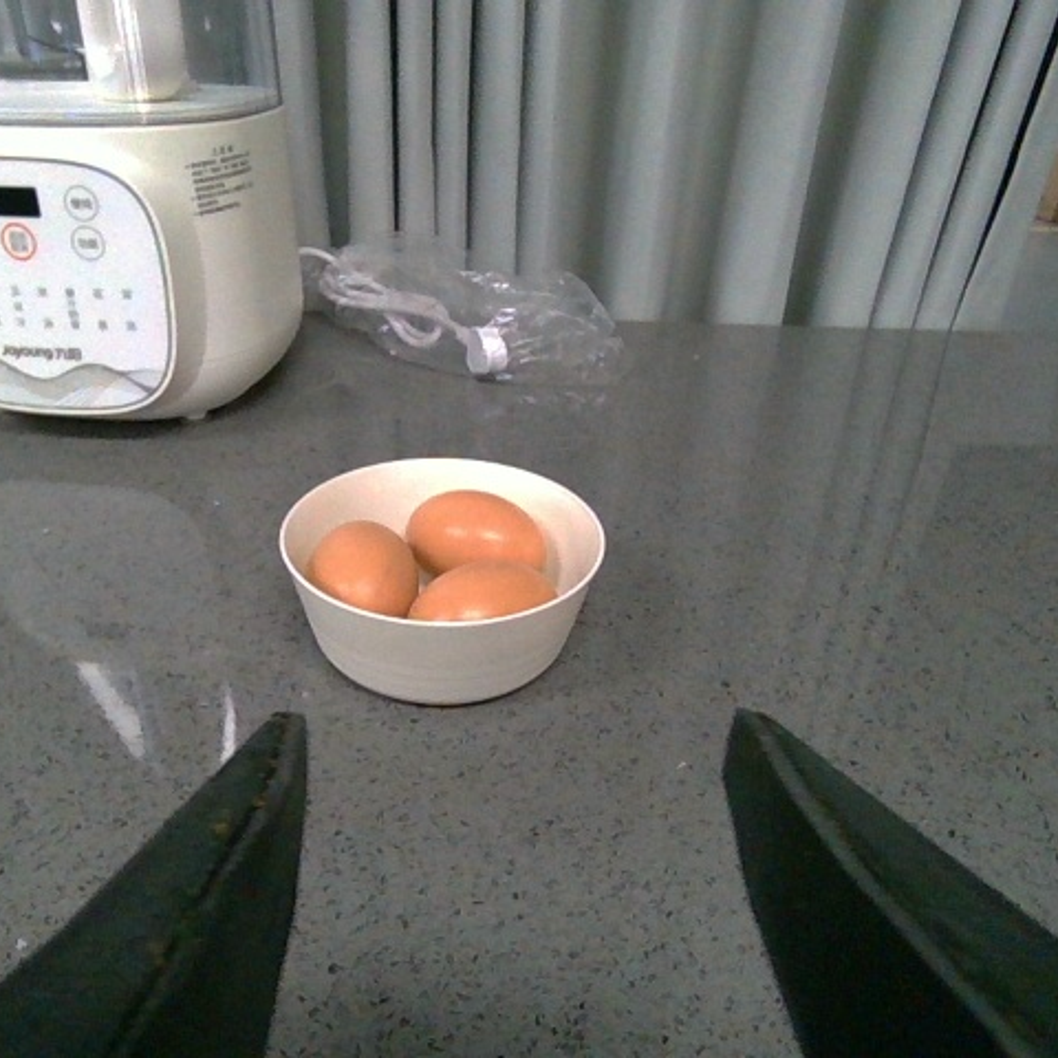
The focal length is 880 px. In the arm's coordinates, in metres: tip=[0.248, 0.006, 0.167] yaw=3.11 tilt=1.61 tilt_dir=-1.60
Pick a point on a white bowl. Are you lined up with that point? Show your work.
White bowl: pixel (439, 644)
Spot straight below the gripper: below the picture
Offset right in the picture ~ -0.007 m
Offset up in the picture ~ 0.157 m
Picture right, in the arm's axes = (cos(yaw), sin(yaw)) = (cos(3.11), sin(3.11)) = (-1.000, 0.032)
Picture up, in the arm's axes = (-sin(yaw), cos(yaw)) = (-0.032, -1.000)
Move = offset right * picture right + offset up * picture up = -0.007 * (-1.000, 0.032) + 0.157 * (-0.032, -1.000) = (0.002, -0.157) m
Goal = tip + move = (0.248, 0.006) + (0.002, -0.157) = (0.250, -0.151) m
Distance to move = sqrt(0.002**2 + (-0.157)**2) = 0.157 m
Lined up (within 0.02 m)? 0.157 >= 0.02, so no
